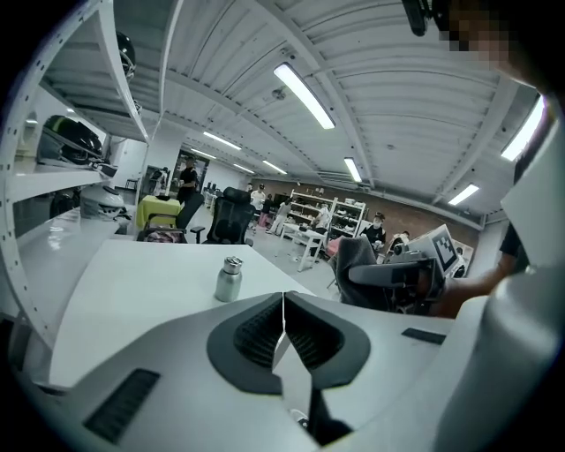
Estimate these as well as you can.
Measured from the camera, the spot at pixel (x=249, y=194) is 1.68 metres away.
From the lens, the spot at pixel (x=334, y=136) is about 2.49 metres away.
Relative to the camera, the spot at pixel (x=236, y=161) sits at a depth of 5.25 metres.
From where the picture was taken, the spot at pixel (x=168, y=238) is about 1.05 metres away.
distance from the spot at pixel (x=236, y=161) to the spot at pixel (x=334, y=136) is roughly 4.23 metres
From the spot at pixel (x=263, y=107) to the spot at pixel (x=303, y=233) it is 2.71 metres.
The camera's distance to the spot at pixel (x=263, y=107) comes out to 2.18 metres.
